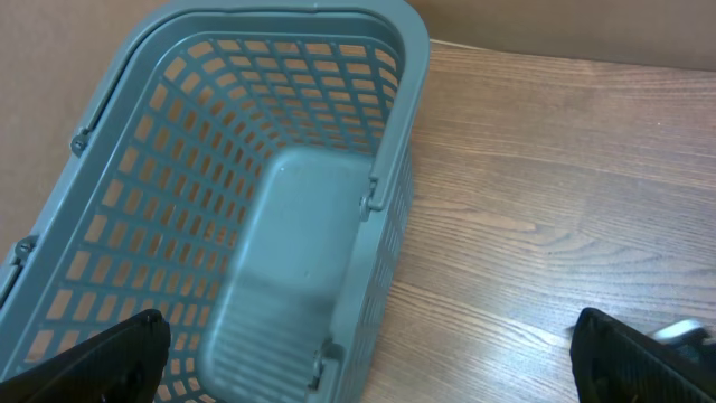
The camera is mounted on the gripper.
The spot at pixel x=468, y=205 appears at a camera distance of 19.4 in.
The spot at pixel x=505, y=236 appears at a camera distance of 18.3 in.
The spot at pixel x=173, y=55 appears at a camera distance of 14.0 in.
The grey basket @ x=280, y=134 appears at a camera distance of 20.9 in.
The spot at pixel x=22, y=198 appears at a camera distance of 15.1 in.
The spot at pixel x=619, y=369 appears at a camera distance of 3.0 in.
